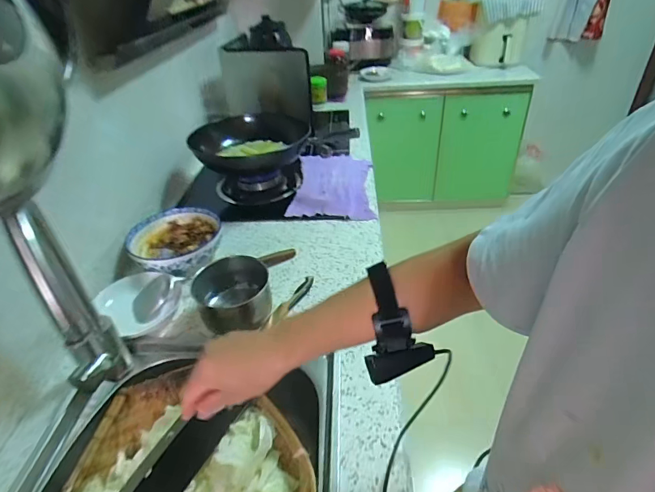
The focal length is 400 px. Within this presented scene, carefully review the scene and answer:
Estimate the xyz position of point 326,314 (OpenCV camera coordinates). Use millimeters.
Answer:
(-1, 70, 412)

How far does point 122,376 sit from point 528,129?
2260 millimetres

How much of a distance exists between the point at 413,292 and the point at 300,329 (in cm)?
12.1

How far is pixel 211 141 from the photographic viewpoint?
1.07 m

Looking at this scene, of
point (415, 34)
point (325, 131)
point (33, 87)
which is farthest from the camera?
point (415, 34)

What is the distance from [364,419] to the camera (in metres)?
0.58

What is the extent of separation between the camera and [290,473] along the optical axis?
0.55 m

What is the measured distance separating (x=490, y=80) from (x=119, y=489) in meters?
2.02

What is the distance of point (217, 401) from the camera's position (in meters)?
0.41

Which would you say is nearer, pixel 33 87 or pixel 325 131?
pixel 33 87

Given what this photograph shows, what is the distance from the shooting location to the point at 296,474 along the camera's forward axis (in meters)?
0.55

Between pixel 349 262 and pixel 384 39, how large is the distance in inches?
56.82

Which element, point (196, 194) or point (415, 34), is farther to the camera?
point (415, 34)

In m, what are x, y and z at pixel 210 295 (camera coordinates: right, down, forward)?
(-0.215, 0.090, 0.742)

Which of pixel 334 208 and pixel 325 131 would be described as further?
pixel 325 131

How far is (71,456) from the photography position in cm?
64.2

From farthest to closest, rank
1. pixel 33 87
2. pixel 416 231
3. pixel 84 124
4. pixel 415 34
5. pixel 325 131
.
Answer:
pixel 416 231 > pixel 415 34 > pixel 325 131 > pixel 84 124 > pixel 33 87

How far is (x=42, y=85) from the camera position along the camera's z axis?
404mm

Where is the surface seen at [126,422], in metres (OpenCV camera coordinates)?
(-0.314, 0.276, 0.633)

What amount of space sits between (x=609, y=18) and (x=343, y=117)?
60.03 inches

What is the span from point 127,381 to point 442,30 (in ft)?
6.50

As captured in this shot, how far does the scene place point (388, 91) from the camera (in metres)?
1.84

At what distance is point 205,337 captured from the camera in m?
0.72
